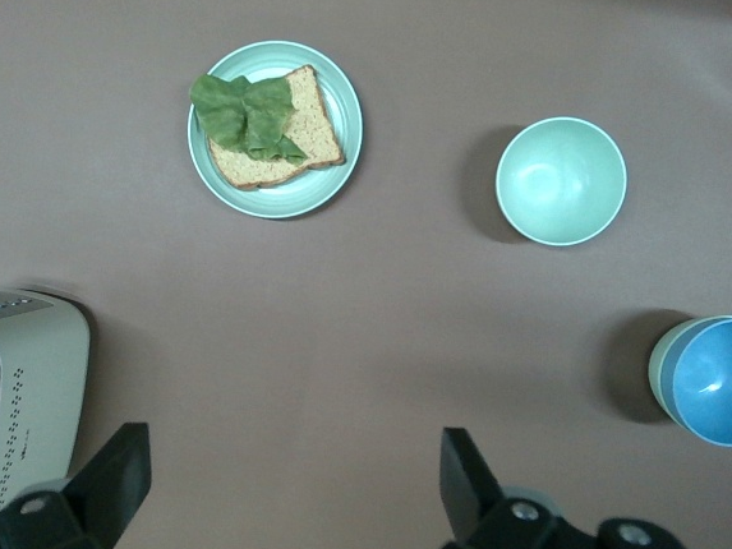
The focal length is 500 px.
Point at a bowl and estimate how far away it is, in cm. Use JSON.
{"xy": [560, 172], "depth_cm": 56.0}
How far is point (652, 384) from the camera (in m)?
0.550
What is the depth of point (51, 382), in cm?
52.1
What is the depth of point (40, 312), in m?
0.526
